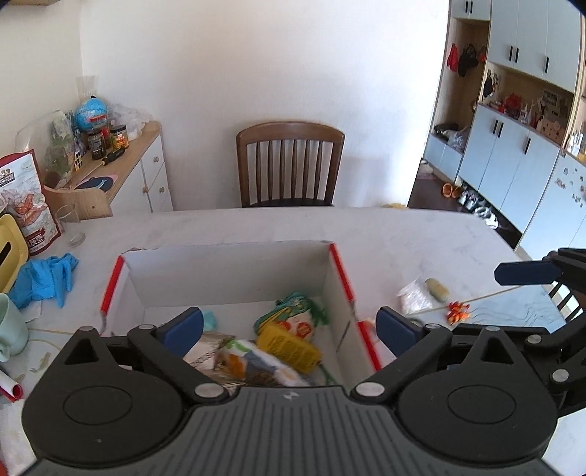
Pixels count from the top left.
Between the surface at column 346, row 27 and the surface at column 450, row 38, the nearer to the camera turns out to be the surface at column 346, row 27.
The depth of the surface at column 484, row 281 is 17.9 in.
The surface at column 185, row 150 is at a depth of 43.1 in.
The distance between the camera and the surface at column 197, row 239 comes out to 19.7 in.
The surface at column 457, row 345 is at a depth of 3.2 in.
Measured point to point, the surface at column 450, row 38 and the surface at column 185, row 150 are 117.1 in apart.
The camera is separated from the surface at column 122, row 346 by 3.1 in.
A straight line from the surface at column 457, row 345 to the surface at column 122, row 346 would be 4.7 in long.
